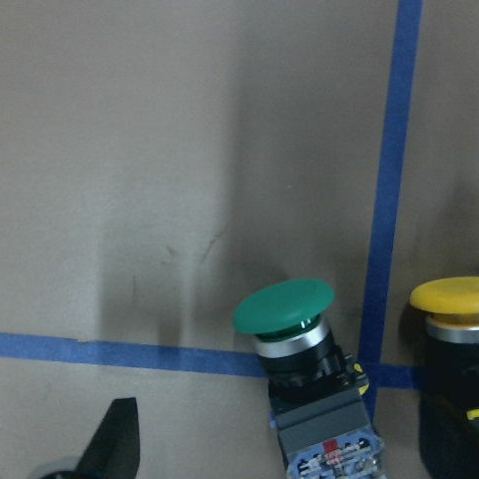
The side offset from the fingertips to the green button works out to 0.1 centimeters right.
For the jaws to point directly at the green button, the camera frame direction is up.
